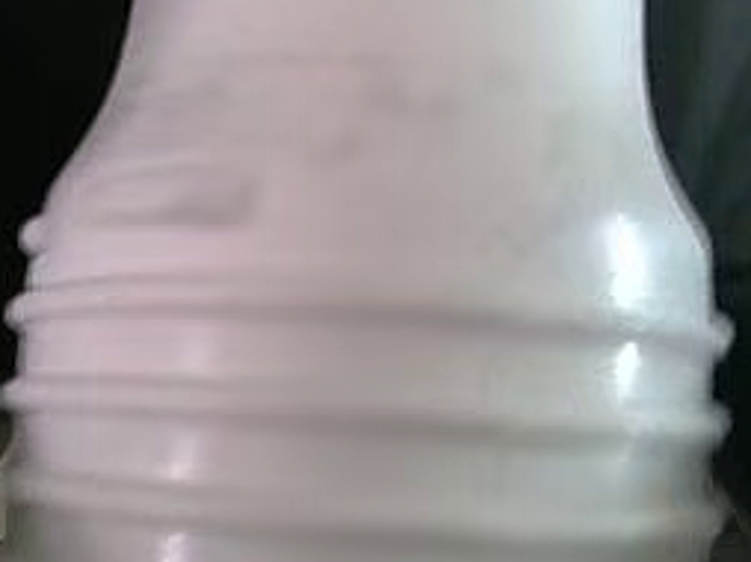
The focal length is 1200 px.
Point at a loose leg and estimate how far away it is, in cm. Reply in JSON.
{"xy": [388, 193], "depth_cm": 6.5}
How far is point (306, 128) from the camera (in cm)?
6.8
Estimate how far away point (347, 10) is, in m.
0.072
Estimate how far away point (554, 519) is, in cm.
6.9
